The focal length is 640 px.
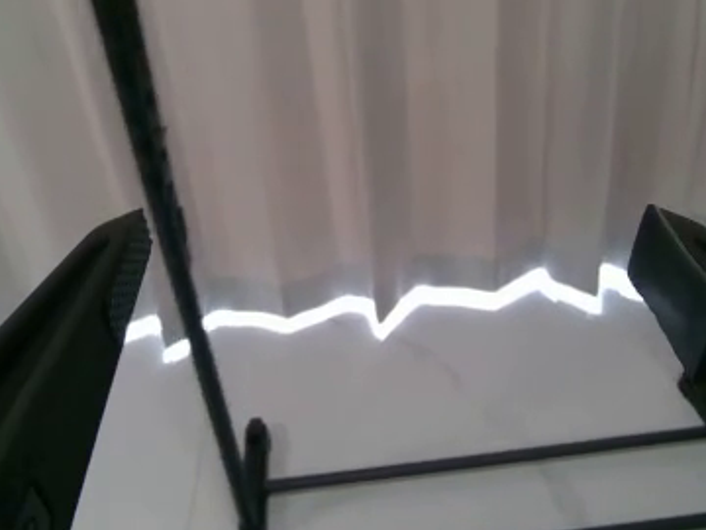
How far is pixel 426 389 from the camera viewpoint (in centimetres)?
108.7

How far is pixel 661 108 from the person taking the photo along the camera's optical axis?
3.670 feet

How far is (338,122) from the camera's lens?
1.083m

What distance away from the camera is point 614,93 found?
1074mm

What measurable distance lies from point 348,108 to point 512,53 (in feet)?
0.943

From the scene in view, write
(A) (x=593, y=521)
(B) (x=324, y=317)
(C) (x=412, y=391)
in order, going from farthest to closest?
(B) (x=324, y=317)
(C) (x=412, y=391)
(A) (x=593, y=521)

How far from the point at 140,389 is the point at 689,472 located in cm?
88.5

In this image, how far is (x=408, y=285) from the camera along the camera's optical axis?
1.276 metres

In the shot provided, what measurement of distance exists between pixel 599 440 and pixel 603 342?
24.1 centimetres

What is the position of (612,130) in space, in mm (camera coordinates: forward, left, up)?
(1122, -459, 237)

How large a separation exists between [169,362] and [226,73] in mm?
539

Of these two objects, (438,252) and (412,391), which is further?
(438,252)

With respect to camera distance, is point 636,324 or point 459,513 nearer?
point 459,513

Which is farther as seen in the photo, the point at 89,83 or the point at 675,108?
the point at 675,108

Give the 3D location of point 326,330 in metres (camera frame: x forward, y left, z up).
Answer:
(1.237, 0.051, -0.128)

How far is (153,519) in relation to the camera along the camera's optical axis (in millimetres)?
909

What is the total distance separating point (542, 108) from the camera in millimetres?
1125

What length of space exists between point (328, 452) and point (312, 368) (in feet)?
0.639

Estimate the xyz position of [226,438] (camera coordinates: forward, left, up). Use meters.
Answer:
(0.677, 0.134, -0.184)

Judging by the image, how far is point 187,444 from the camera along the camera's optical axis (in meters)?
1.022

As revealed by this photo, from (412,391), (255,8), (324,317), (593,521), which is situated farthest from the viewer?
(324,317)

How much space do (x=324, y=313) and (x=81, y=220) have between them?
1.597 ft

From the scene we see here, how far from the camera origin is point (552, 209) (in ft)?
4.028
